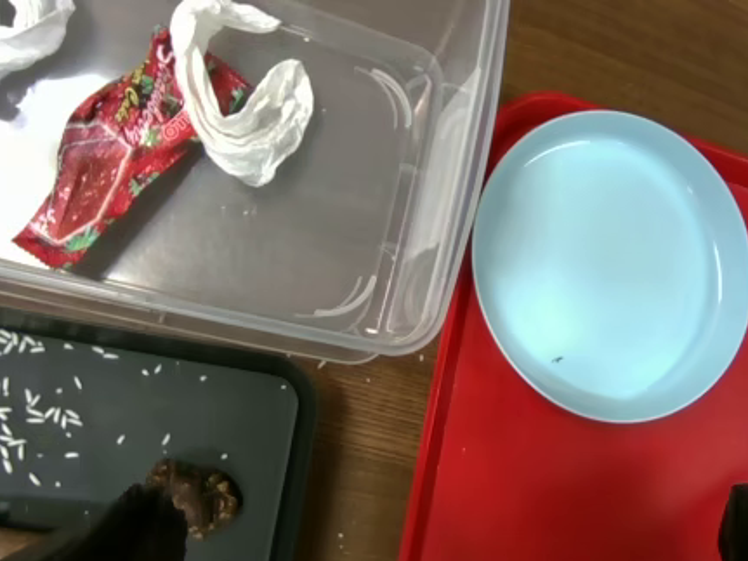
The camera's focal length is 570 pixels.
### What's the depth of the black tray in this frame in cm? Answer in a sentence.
The black tray lies at roughly 26.8 centimeters from the camera.

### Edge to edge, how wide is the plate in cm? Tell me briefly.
Edge to edge, the plate spans 18.5 centimeters.

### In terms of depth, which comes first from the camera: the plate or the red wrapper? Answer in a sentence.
Of the plate and the red wrapper, the one in front from the camera's view is the red wrapper.

